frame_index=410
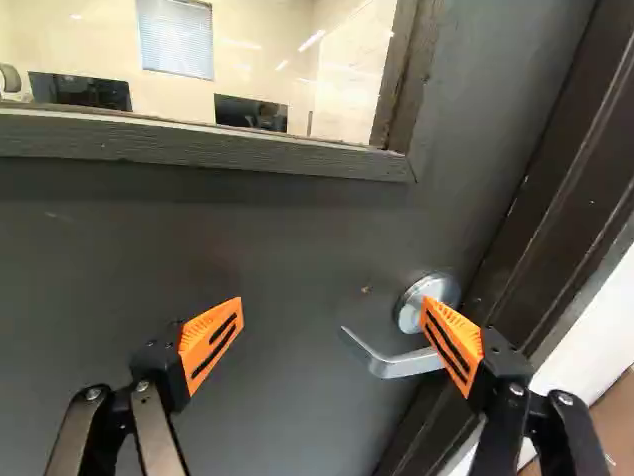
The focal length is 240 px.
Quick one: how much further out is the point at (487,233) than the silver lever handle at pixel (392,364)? 61 millimeters
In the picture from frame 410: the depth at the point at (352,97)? 169 millimeters
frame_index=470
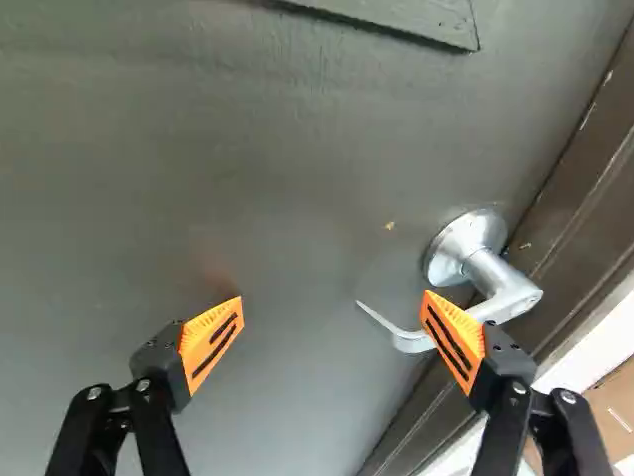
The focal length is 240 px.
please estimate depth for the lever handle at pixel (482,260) 194 millimeters
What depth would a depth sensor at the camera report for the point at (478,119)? 154 millimeters
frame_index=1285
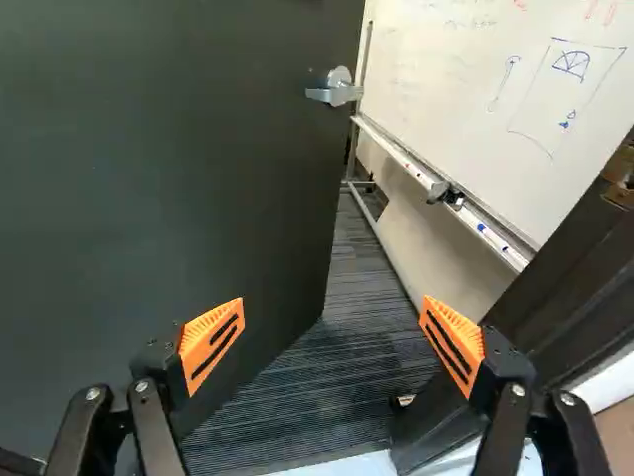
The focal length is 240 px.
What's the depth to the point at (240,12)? 362 millimeters
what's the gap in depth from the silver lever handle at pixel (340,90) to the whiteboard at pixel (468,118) 288 millimeters
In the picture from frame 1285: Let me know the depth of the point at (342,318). 1186 millimeters
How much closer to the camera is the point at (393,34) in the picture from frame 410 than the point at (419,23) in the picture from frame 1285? 866 millimeters
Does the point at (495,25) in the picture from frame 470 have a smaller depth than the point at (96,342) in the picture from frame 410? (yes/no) yes
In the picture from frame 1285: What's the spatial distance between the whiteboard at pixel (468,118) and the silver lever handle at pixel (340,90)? 560 millimeters
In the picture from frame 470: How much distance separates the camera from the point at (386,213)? 173 millimeters
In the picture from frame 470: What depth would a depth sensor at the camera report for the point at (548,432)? 91 millimeters
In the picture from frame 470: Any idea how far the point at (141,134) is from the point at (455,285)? 278 millimeters
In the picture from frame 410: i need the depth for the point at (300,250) 193 millimeters
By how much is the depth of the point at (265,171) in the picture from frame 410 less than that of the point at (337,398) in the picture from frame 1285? 748 millimeters
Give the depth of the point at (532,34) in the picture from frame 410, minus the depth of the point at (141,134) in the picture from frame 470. 63 millimeters
